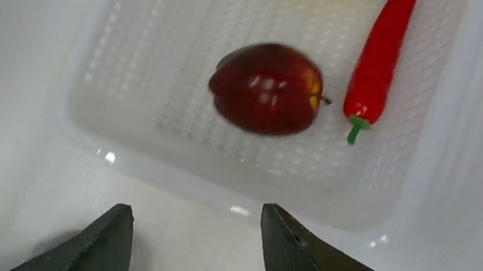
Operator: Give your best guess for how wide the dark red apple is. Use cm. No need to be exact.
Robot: 9 cm
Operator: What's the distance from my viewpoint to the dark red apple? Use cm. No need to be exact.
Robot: 31 cm
